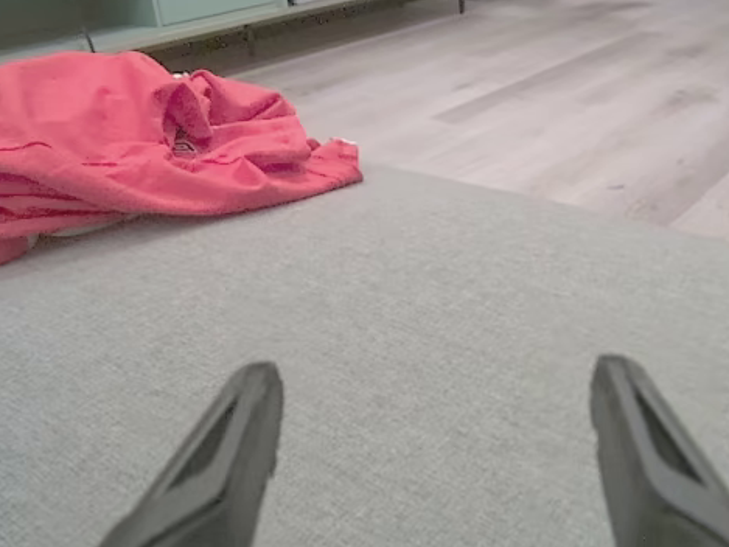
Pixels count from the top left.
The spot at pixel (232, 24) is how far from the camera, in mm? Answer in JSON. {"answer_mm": 2332}
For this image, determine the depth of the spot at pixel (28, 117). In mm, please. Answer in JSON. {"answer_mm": 446}
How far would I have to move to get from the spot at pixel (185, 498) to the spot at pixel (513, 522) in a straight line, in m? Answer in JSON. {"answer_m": 0.157}
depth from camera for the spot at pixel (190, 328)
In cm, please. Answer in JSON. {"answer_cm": 34.2}
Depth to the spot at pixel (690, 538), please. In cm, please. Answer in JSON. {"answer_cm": 7.2}
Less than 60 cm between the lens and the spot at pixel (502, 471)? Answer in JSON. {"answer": true}
